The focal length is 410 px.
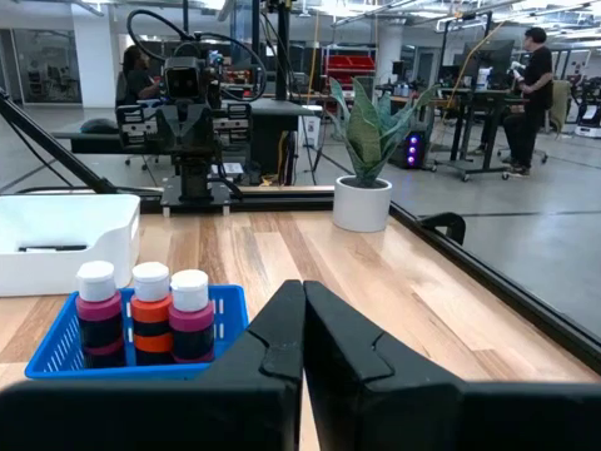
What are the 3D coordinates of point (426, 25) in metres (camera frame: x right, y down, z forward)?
(1.252, -2.003, 4.198)

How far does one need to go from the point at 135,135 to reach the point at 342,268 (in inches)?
13.27

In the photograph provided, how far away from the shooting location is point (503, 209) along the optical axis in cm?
357.0

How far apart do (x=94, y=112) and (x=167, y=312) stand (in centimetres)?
420.0

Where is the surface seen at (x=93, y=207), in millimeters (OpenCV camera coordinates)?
(-288, -25, 542)

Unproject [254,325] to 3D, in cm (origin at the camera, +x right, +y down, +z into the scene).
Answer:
(-0.9, 1.9, 7.7)

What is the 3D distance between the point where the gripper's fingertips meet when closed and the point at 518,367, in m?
0.364

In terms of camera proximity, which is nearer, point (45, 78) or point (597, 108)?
point (45, 78)

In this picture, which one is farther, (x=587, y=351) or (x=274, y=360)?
(x=587, y=351)

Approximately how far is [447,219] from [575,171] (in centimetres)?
529.1

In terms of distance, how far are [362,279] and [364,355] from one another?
0.474 m

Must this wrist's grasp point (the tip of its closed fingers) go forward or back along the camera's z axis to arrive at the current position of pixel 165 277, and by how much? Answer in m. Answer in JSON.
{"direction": "forward", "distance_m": 0.190}

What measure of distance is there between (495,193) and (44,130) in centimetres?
408.3

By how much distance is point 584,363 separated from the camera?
0.404 m

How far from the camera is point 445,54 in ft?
14.144

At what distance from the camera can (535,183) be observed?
14.599 feet

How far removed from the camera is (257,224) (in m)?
0.699

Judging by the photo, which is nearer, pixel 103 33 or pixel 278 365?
pixel 278 365

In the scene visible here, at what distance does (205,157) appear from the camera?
0.716m

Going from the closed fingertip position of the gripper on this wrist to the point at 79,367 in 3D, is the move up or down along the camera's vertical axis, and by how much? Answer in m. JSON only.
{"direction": "down", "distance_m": 0.098}

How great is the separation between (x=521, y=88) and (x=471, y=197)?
3.933ft

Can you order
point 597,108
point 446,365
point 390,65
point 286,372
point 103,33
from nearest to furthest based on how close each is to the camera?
point 286,372, point 446,365, point 103,33, point 390,65, point 597,108

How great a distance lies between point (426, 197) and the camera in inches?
148.85

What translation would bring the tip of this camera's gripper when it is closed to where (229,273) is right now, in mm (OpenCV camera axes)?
(-93, 43, 412)

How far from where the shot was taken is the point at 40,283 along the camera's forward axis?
431 mm

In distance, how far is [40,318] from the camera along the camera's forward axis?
399 millimetres

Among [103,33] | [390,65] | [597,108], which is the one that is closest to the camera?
[103,33]
